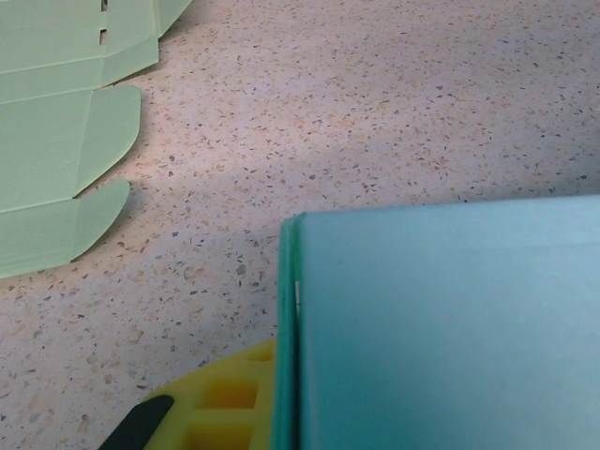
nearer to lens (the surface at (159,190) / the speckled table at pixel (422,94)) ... The surface at (159,190).
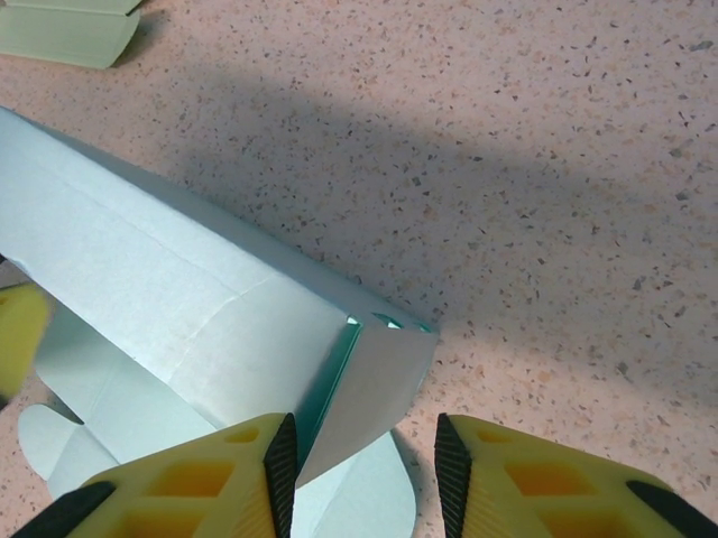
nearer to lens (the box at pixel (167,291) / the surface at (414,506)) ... The box at pixel (167,291).
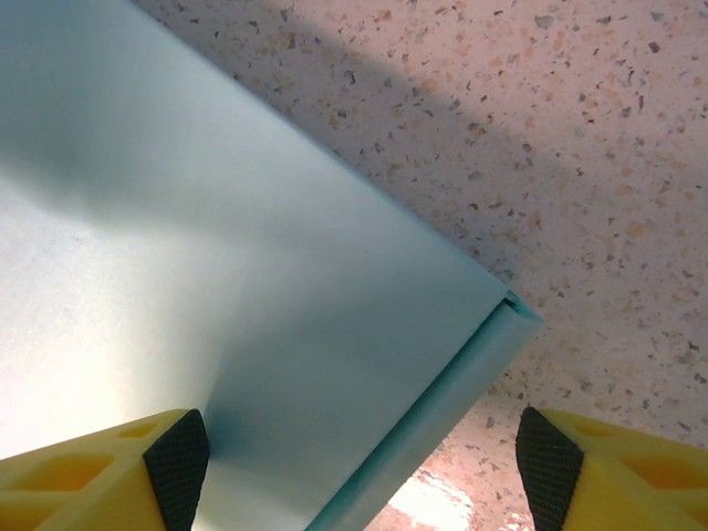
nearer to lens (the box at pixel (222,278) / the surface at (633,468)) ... The surface at (633,468).
